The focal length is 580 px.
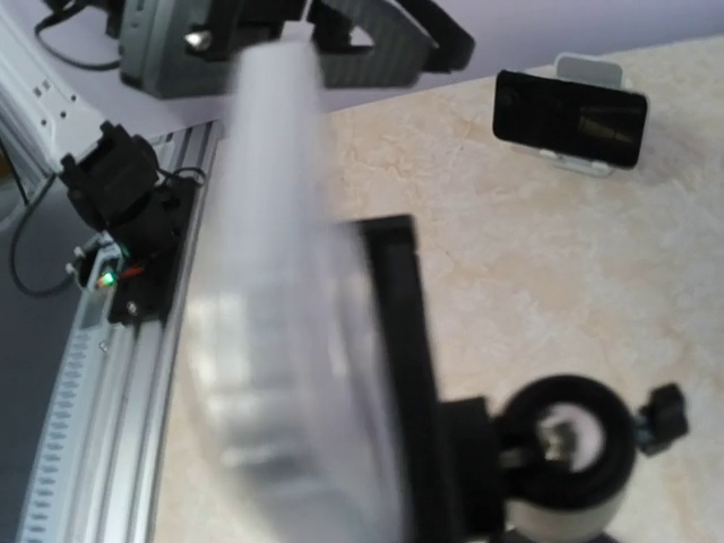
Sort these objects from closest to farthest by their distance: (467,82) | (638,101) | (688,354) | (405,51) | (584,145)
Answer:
(405,51) → (688,354) → (638,101) → (584,145) → (467,82)

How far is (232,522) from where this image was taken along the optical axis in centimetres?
39.8

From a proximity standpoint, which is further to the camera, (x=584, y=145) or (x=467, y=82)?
(x=467, y=82)

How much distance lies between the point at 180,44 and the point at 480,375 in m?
0.33

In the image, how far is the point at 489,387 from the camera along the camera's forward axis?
0.41 m

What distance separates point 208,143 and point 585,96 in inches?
18.00

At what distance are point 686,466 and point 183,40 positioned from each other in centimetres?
37.7

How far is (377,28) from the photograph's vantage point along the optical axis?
0.15 m

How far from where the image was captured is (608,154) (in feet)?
1.59

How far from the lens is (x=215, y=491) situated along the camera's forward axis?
1.367ft

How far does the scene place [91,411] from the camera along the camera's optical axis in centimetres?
49.1

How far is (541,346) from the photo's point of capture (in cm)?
42.3

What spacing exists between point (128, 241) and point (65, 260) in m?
0.14

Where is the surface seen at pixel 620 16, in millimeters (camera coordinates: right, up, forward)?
(325, 314, 638)

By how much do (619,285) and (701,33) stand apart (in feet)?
1.48

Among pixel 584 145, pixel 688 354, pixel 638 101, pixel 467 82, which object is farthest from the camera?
pixel 467 82

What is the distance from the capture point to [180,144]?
733 millimetres

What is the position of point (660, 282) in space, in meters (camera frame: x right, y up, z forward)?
(0.242, -0.008, 0.428)

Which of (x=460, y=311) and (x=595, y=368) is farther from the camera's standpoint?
(x=460, y=311)

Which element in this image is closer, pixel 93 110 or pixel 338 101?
pixel 93 110

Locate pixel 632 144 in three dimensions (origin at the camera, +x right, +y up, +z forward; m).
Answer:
(0.240, 0.111, 0.466)

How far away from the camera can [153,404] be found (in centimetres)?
48.1

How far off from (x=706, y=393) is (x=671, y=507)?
0.287 ft
